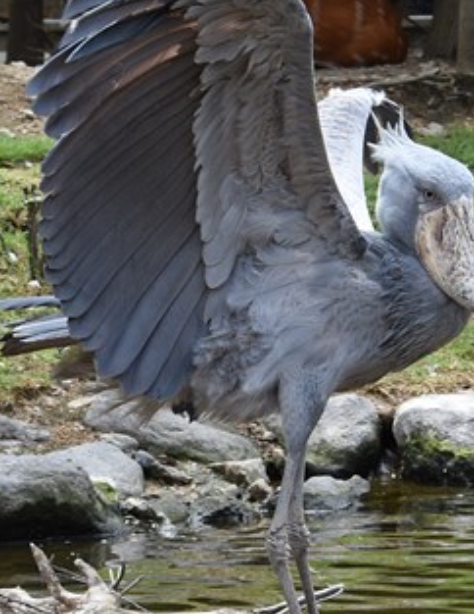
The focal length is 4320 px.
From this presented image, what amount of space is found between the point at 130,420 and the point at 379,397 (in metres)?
1.85

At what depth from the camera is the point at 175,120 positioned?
10.3 m

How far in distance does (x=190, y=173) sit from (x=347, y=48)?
16356 millimetres

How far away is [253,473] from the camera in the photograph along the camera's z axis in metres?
17.7

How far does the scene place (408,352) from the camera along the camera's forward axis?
10.8m

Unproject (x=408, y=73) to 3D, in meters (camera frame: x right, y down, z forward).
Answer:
(1.02, -1.39, 25.79)

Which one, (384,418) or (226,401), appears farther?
(384,418)

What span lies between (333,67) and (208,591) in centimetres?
1254

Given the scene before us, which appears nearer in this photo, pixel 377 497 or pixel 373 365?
pixel 373 365

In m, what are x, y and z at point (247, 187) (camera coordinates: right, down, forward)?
(0.03, -0.29, 10.57)

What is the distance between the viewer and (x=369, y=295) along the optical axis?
10.7 metres

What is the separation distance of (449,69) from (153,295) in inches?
597

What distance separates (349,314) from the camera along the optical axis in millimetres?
10660

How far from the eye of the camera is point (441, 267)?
10609 millimetres

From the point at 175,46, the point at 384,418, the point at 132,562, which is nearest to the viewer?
the point at 175,46

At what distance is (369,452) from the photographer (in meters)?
18.4

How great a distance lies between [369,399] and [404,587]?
187 inches

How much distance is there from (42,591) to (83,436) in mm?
3721

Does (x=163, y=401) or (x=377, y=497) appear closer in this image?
(x=163, y=401)

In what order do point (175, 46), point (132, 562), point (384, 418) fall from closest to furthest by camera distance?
1. point (175, 46)
2. point (132, 562)
3. point (384, 418)

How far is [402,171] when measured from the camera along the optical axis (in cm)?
1095

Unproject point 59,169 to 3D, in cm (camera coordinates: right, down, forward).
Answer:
(-43, -33, 1041)

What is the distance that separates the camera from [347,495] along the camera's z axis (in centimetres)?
1768
